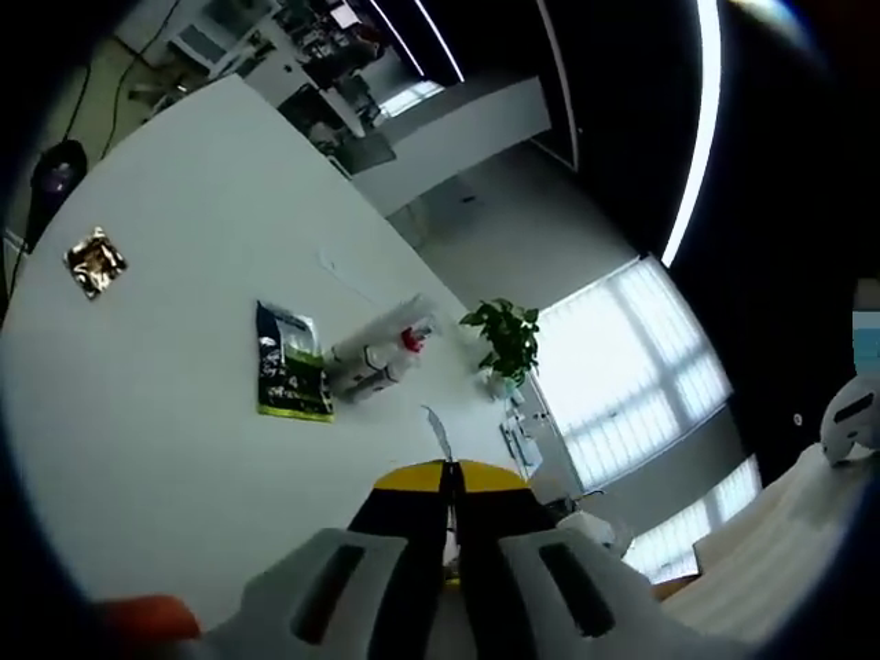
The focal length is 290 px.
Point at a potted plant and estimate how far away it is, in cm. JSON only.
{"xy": [509, 326], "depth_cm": 116.6}
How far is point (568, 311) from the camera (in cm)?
262.9
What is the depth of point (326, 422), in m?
0.340
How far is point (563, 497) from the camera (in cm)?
206.9
